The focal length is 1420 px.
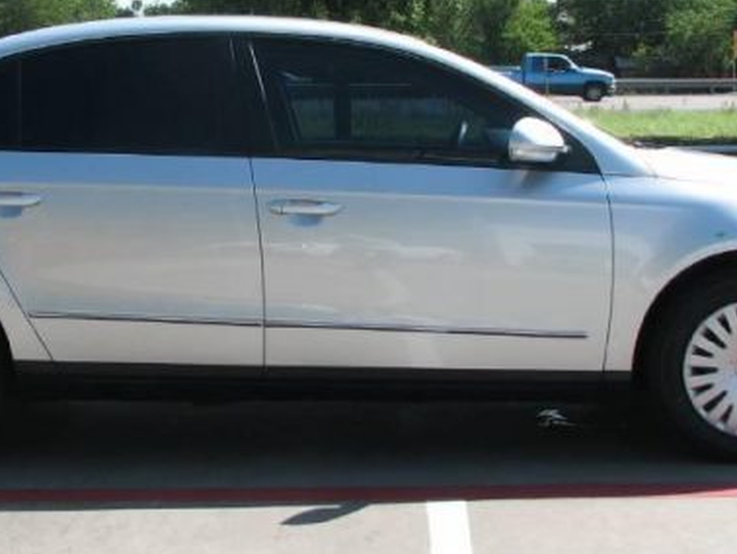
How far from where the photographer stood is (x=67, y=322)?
5576 mm

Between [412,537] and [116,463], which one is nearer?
[412,537]

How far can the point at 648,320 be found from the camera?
569 cm

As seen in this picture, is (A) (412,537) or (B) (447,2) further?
(B) (447,2)

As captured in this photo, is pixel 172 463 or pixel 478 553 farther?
pixel 172 463

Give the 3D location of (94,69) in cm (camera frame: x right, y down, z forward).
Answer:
(-111, -84, 567)

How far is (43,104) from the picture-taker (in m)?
5.65

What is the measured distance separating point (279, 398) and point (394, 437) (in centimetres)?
84

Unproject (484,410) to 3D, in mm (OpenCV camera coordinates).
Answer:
(549, 632, 6831)

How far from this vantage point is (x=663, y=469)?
5.77 meters

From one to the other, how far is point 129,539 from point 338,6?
1931 centimetres

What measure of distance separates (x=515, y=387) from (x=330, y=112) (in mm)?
1308

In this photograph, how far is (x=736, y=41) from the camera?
51239mm

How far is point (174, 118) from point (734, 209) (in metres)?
2.23

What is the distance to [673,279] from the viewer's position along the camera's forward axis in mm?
5642

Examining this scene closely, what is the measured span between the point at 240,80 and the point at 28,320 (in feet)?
4.17

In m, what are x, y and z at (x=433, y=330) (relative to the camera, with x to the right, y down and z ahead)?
(0.25, 0.21, 5.55)

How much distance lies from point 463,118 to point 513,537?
167 cm

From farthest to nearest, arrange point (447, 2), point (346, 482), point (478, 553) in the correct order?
point (447, 2), point (346, 482), point (478, 553)

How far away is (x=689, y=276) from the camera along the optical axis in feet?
18.6

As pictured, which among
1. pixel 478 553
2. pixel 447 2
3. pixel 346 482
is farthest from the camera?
pixel 447 2

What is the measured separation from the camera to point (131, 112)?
5.62 metres

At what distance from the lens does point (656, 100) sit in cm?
5418
